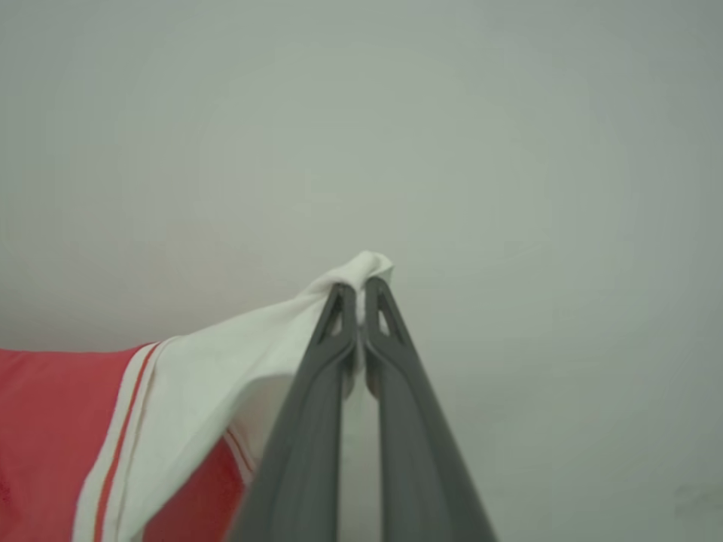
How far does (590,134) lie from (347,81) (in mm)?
153

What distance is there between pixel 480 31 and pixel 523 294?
0.171 meters

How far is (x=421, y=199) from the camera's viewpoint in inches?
9.61

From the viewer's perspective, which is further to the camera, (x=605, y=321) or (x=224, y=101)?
(x=605, y=321)

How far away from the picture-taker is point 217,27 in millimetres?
212

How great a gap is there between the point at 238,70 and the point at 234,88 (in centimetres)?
1.1

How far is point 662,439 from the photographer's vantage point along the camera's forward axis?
30.3cm

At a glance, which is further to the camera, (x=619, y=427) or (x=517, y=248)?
(x=619, y=427)

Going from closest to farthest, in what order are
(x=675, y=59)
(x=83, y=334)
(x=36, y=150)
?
(x=675, y=59)
(x=36, y=150)
(x=83, y=334)

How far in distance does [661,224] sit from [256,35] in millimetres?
285

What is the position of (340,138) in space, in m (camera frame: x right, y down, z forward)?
(-0.014, -0.085, 0.233)

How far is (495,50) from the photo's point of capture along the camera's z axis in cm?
21.0

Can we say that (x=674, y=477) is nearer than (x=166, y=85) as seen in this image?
No

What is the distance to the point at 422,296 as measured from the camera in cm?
26.9

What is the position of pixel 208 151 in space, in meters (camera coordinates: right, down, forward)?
(-0.101, -0.079, 0.240)

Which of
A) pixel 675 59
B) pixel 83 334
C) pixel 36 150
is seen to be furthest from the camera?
pixel 83 334

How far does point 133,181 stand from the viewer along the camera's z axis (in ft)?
0.820

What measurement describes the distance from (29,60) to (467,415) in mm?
406

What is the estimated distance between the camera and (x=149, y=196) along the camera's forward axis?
0.253m

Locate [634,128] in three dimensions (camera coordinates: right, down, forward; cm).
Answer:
(16.8, -8.8, 22.1)

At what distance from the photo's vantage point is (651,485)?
0.323 meters

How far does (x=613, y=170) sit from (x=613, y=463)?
0.835 ft

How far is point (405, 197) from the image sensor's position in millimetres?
244
